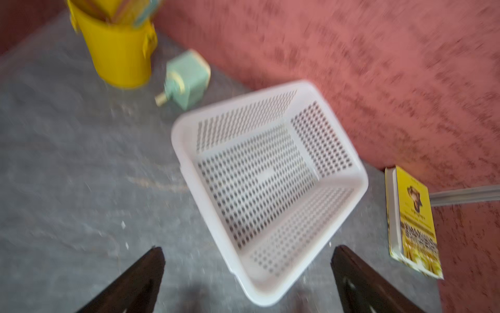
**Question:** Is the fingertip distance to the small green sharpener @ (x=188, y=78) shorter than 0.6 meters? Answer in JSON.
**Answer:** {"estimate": true}

